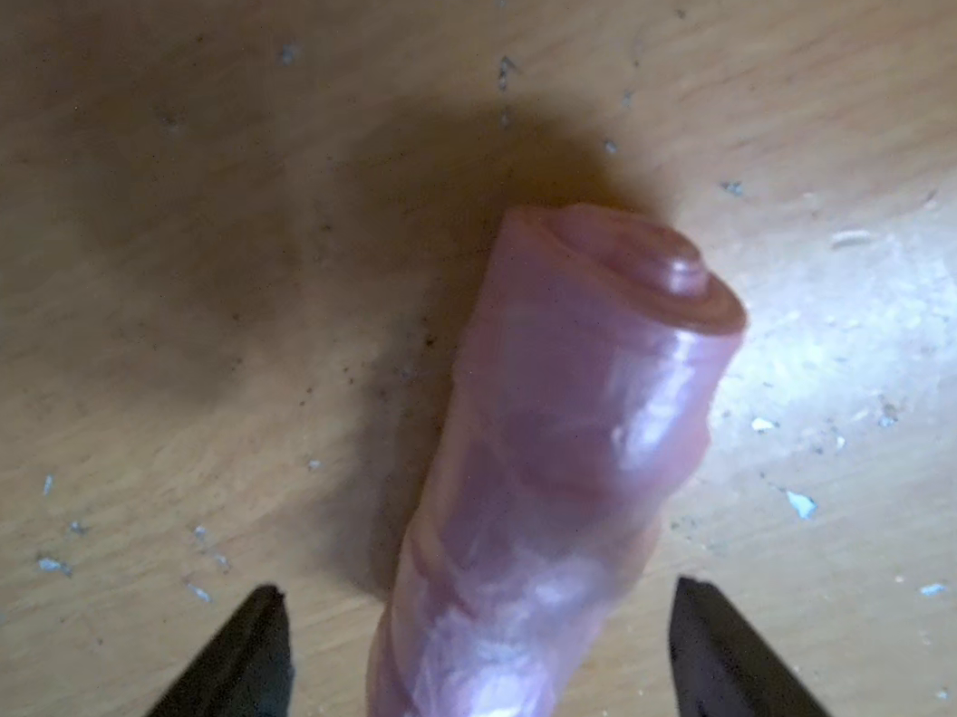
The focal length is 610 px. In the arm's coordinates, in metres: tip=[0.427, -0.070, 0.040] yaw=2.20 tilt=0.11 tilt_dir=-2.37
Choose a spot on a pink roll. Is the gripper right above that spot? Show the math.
Pink roll: pixel (604, 331)
Spot straight below the gripper: (472, 613)
Offset right in the image ≈ 0.017 m
Offset up in the image ≈ 0.046 m
Image right, in the arm's axes = (cos(yaw), sin(yaw)) = (cos(2.20), sin(2.20)) = (-0.589, 0.808)
Image up, in the arm's axes = (-sin(yaw), cos(yaw)) = (-0.808, -0.589)
Move = offset right * image right + offset up * image up = 0.017 * (-0.589, 0.808) + 0.046 * (-0.808, -0.589) = (-0.047, -0.013) m
Target = tip + move = (0.427, -0.070) + (-0.047, -0.013) = (0.380, -0.083) m
Distance to move = sqrt((-0.047)^2 + (-0.013)^2) = 0.049 m
Lined up (within 0.02 m)? 0.049 >= 0.02, so no
